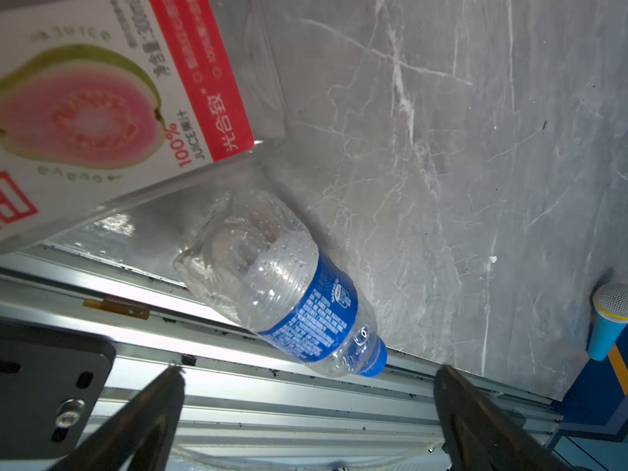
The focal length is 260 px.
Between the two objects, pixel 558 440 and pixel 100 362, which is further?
pixel 558 440

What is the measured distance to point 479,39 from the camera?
186mm

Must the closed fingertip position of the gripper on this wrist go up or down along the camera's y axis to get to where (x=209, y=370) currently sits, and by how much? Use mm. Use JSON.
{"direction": "down", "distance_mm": 39}

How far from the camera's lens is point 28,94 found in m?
0.07

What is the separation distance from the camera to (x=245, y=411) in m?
0.21

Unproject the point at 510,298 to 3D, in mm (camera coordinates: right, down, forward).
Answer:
(233, 69, 318)

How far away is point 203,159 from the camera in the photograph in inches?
3.87

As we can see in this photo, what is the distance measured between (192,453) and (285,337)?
0.14 metres

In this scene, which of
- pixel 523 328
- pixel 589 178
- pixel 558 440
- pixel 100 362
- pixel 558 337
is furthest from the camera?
pixel 558 440

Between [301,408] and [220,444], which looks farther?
[301,408]

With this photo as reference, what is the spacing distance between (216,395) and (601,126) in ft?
1.45

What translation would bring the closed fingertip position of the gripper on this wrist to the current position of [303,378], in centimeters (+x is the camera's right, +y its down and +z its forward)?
(-0.7, 6.5, 13.3)

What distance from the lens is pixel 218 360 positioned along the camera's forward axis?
0.622 ft

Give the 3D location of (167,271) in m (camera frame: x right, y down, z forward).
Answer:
(-0.084, 0.019, 0.151)

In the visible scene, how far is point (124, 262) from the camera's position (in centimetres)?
14.0

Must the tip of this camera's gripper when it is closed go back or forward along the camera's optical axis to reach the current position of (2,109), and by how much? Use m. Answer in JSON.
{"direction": "back", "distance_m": 0.023}

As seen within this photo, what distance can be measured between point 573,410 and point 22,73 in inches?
34.25

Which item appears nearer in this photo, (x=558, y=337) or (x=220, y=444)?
(x=220, y=444)

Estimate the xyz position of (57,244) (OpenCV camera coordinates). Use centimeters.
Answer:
(-12.5, 0.4, 12.7)

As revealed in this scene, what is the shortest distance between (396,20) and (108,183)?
6.78 inches

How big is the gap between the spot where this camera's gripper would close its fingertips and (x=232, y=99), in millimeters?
99

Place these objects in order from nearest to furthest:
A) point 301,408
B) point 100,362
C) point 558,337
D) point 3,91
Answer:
point 3,91 < point 100,362 < point 301,408 < point 558,337

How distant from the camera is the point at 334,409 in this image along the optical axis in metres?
0.25

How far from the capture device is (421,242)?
227mm

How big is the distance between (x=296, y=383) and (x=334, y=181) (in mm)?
161

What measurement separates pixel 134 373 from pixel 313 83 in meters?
0.20

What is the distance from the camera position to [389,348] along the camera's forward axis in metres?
0.26
